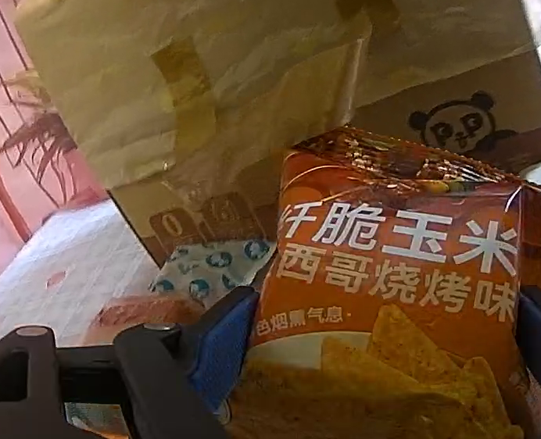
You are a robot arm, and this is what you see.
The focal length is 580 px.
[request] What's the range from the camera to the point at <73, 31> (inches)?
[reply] About 12.9 inches.
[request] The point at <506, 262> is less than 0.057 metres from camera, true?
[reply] No.
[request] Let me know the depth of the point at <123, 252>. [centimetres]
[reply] About 51.3 centimetres.
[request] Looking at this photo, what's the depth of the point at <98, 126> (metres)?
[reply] About 0.365 metres.
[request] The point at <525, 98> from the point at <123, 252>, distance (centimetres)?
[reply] About 36.7 centimetres.
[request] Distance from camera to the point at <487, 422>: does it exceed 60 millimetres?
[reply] Yes.
